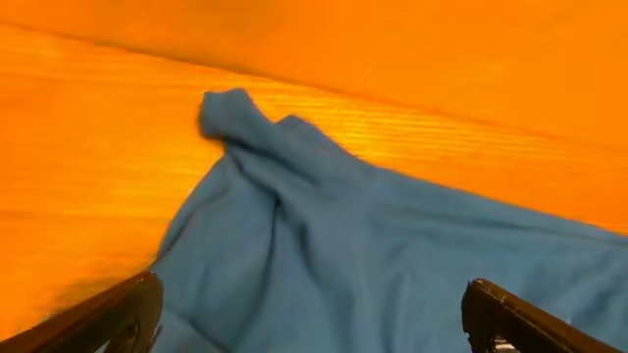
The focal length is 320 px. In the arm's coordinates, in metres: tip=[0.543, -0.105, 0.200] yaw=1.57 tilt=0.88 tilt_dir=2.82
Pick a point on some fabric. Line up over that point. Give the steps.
Fabric: pixel (326, 251)
Going straight down, the gripper lands at: (226, 295)
Offset right in the picture ≈ 0.087 m
Offset up in the picture ≈ 0.040 m
Picture right, in the arm's axes = (cos(yaw), sin(yaw)) = (cos(1.57), sin(1.57)) = (0.001, 1.000)
Picture up, in the arm's axes = (-sin(yaw), cos(yaw)) = (-1.000, 0.001)
Move = offset right × picture right + offset up × picture up = 0.087 × (0.001, 1.000) + 0.040 × (-1.000, 0.001) = (-0.040, 0.087) m
New position = tip + move = (0.543, -0.105) + (-0.040, 0.087) = (0.503, -0.018) m
Distance to move = √((-0.040)² + 0.087²) = 0.096 m
Lined up before the move (within 0.02 m)? 0.096 ≥ 0.02, so no
